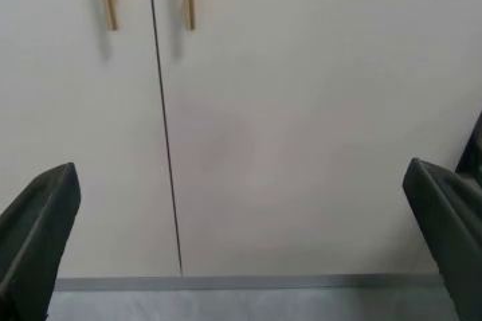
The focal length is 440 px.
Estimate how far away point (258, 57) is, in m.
0.486
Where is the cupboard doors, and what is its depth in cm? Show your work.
Position in the image: (228, 110)
Edges: (167, 112), (479, 112)
Span in pixels = 479 - 167 = 312 px
Actual span ≈ 38.3 cm
Distance = focal length * actual span / span in pixels = 440 * 38.3 / 312 = 54.0 cm
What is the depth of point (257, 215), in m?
0.659
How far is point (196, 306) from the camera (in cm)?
84.3
